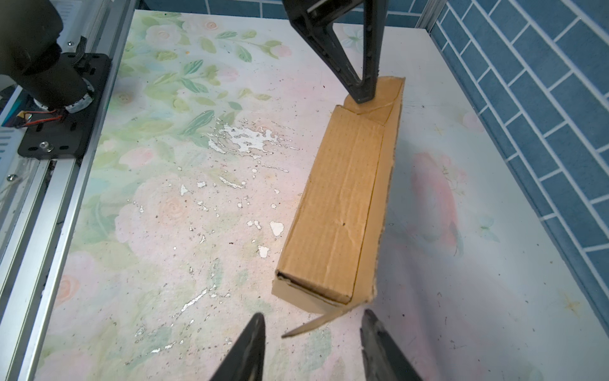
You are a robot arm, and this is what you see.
Compute the distance between the fingertips and the cardboard at <324, 279>. Reply in plain English. Answer: The cardboard at <324, 279> is 3.8 cm away.
